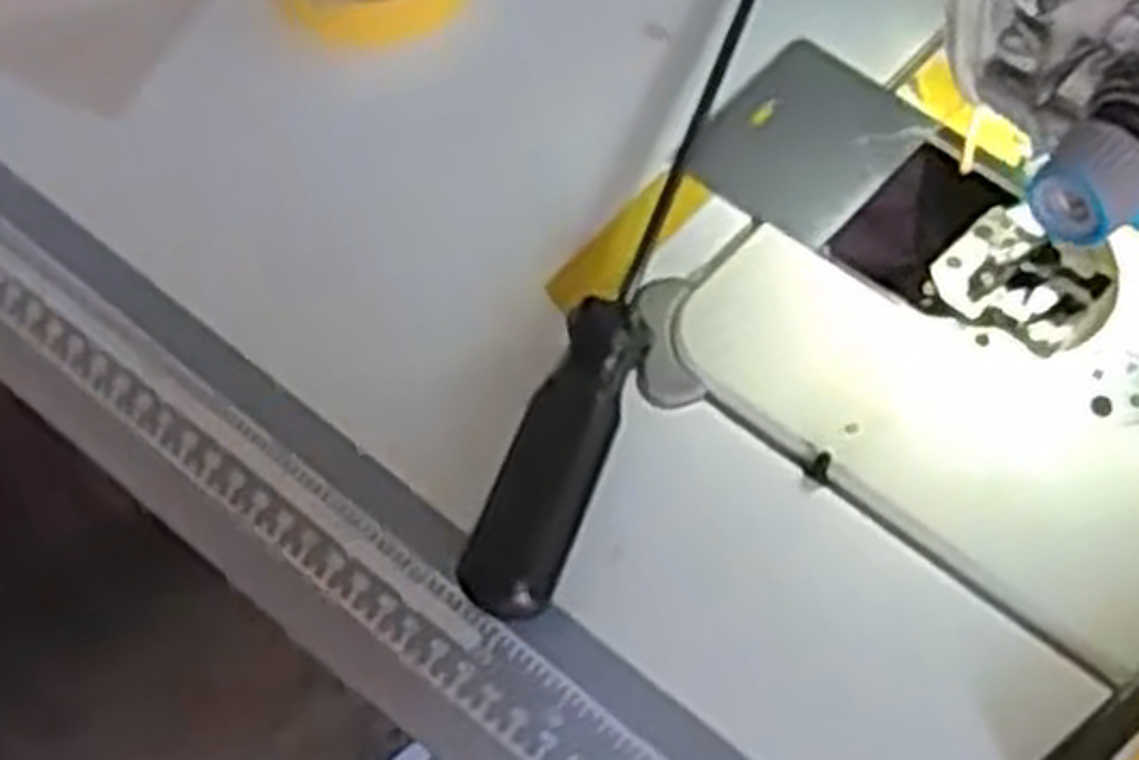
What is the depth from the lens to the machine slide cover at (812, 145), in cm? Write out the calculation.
Edges: (736, 89), (878, 189)
True size across the line of sight ≈ 5.3 cm
Size in the image = sqrt((878 - 736)^2 + (189 - 89)^2) = 174 px
Focal length ≈ 1510 px
Depth = focal length * true size / size in the image = 1510 * 5.3 / 174 = 46.0 cm
